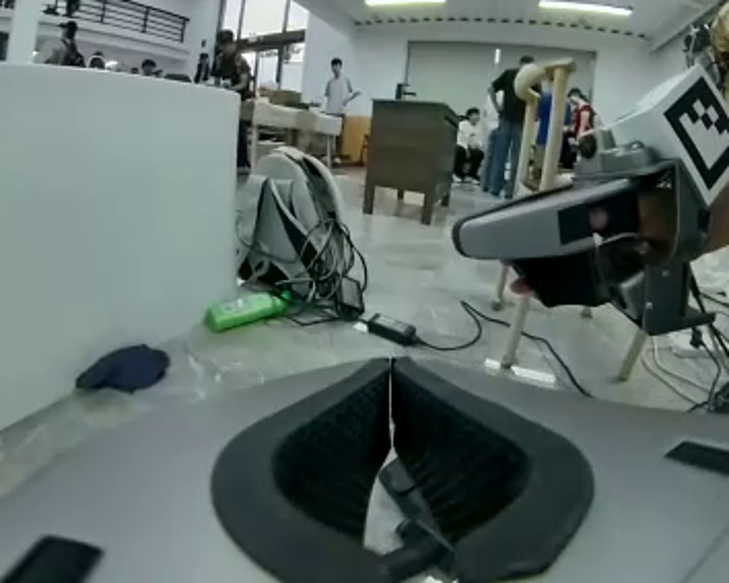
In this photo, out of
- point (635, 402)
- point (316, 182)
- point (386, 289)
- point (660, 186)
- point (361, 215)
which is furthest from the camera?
point (361, 215)

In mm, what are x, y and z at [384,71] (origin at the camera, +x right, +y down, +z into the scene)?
(305, -3832, 4554)

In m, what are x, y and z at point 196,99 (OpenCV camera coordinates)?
(-0.371, -0.387, 0.541)

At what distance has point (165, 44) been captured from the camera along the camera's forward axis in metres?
5.331

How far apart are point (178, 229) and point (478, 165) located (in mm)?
4817

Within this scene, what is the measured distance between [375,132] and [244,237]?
4.084 ft

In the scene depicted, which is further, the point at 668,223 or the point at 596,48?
the point at 596,48

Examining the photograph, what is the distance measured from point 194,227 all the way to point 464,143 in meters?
4.743

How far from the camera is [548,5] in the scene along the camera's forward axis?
7.477ft

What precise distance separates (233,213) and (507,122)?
3.462 meters

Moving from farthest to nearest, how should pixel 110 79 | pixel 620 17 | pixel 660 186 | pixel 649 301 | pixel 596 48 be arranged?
pixel 596 48 > pixel 620 17 > pixel 110 79 > pixel 649 301 > pixel 660 186

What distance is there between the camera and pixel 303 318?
2.778 feet

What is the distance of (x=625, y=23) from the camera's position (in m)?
2.595

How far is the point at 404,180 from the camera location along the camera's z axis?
181.6 centimetres

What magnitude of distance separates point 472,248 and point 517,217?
3.2cm

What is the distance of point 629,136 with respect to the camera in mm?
144

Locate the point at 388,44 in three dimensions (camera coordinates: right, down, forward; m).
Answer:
(0.367, -4.266, 4.306)

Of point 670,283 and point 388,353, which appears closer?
point 670,283

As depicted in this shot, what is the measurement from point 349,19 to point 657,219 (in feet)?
20.555

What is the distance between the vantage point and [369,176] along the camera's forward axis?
1.891 m

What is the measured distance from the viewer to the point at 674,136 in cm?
10.6

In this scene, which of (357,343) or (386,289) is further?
(386,289)

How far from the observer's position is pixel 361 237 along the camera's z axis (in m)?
1.548
